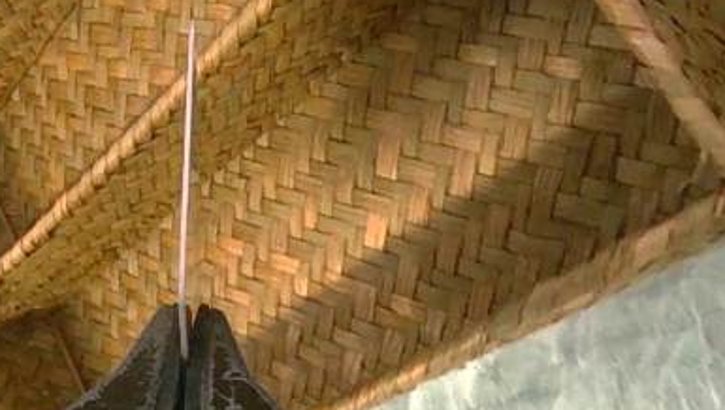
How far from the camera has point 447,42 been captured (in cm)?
21.3

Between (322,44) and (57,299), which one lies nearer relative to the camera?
(322,44)

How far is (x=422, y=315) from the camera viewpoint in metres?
0.228

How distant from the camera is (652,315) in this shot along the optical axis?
200 millimetres

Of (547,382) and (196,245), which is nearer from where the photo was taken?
(547,382)

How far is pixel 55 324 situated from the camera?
12.24 inches

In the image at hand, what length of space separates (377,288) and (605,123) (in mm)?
76

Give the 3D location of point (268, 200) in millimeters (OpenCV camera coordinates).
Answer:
(-30, -1, 250)

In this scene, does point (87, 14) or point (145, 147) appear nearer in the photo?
point (145, 147)

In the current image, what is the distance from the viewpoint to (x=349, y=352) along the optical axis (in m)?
0.242

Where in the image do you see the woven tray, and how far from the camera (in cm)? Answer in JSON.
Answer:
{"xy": [377, 141], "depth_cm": 22.8}

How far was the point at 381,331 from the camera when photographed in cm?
23.6

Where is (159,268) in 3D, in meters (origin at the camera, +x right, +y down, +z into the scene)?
(-0.072, 0.022, 0.280)

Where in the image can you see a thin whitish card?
(187, 172)

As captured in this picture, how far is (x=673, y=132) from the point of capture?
19.0 centimetres

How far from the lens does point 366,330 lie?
23.8cm

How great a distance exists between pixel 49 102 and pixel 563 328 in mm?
204

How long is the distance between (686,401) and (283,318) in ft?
0.372

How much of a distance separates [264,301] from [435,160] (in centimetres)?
7.6
